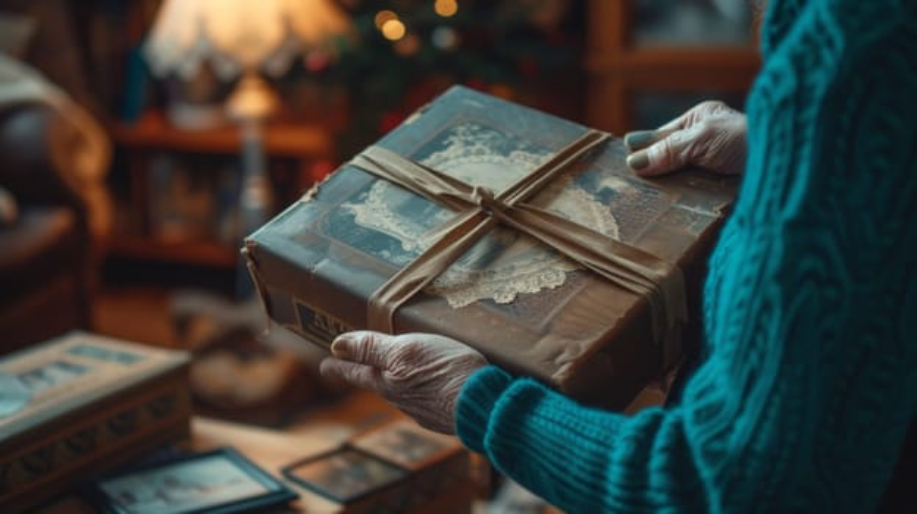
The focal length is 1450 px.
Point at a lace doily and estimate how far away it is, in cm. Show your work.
Location: (498, 247)
Edges: (343, 206), (616, 238)
Span in pixels = √((616 − 343)² + (238 − 206)²) = 275 px
Real span ≈ 21.9 cm
Distance from the camera = focal length × real span / span in pixels = 1450 × 21.9 / 275 = 115.5 cm
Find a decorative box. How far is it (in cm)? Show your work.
Location: (503, 245)
Edges: (260, 228), (701, 268)
Span in pixels = √((701 − 260)² + (268 − 228)²) = 443 px
Real span ≈ 34.7 cm
Distance from the camera = focal length × real span / span in pixels = 1450 × 34.7 / 443 = 113.6 cm
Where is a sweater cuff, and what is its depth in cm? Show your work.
Location: (479, 404)
Edges: (465, 445), (494, 366)
Span in pixels = √((494 − 465)² + (445 − 366)²) = 84 px
Real span ≈ 6.0 cm
Distance from the camera = focal length × real span / span in pixels = 1450 × 6.0 / 84 = 103.6 cm
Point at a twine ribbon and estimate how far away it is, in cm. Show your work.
Location: (526, 222)
Edges: (350, 163), (679, 272)
Span in pixels = √((679 − 350)² + (272 − 163)²) = 347 px
Real span ≈ 26.9 cm
Distance from the camera = focal length × real span / span in pixels = 1450 × 26.9 / 347 = 112.4 cm
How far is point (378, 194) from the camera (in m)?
1.191
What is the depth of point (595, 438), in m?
0.988
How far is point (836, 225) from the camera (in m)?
0.874
